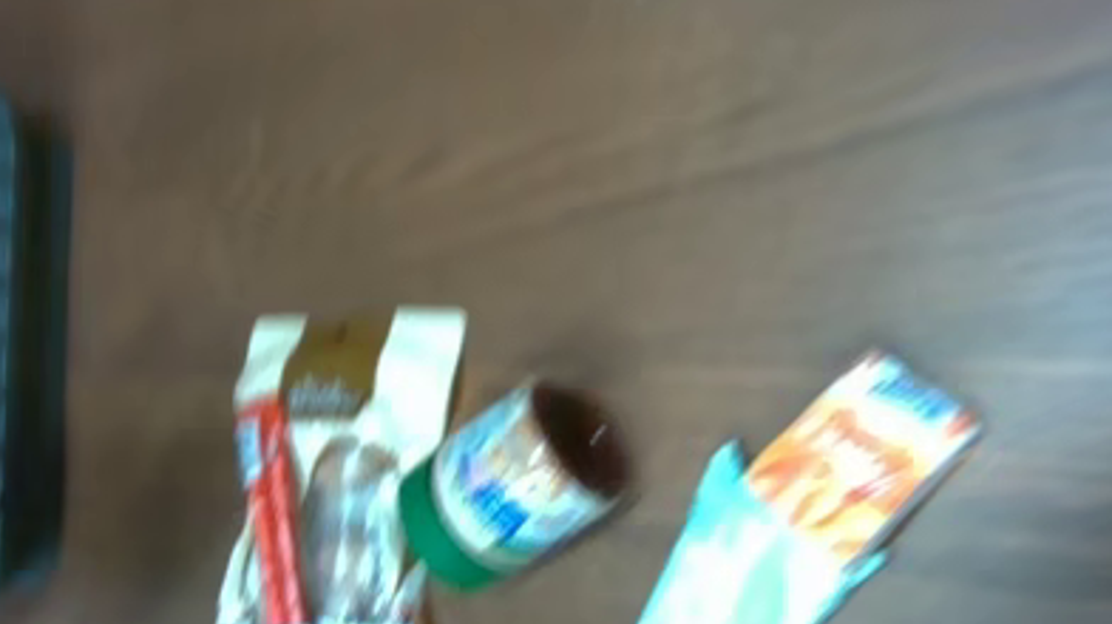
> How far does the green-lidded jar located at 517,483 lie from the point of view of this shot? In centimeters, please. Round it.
Maybe 38 cm.
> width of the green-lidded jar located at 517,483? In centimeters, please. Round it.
That'd be about 6 cm.
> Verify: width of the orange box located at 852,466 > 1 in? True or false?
true
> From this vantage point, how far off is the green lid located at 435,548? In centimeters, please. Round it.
40 cm.
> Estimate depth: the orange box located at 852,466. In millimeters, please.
Approximately 345 mm.
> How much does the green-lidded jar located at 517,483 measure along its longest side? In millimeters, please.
Around 107 mm, longest side.
